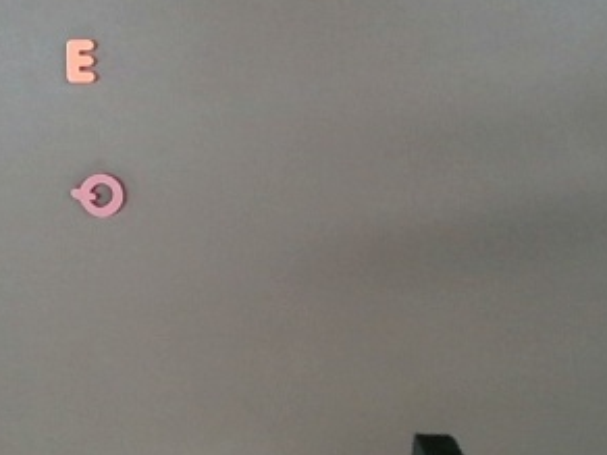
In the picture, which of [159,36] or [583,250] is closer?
[159,36]

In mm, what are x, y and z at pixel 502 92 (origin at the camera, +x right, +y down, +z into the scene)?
(147, -102, 612)

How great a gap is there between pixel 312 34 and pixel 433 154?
12.8 cm

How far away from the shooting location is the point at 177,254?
2.014 ft

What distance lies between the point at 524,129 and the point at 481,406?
8.56 inches

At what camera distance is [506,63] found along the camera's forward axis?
608 millimetres

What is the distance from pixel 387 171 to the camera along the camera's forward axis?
615mm

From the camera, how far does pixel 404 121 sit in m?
0.609

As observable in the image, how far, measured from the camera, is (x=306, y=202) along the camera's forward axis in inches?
24.19

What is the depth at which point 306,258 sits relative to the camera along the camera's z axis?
62.2cm

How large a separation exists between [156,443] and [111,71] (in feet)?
0.960

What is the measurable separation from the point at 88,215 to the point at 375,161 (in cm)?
22.1

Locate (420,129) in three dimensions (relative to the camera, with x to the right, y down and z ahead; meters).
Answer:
(0.087, -0.074, 0.612)

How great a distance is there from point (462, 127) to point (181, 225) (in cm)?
22.4

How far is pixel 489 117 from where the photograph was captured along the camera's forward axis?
0.614 meters

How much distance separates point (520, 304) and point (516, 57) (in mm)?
189

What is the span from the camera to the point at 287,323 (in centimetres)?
63.0

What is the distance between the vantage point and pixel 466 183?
0.622m

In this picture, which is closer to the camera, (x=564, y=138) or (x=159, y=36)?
(x=159, y=36)

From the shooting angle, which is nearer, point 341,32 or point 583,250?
point 341,32

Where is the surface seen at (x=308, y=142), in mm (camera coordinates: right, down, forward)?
(3, -65, 606)
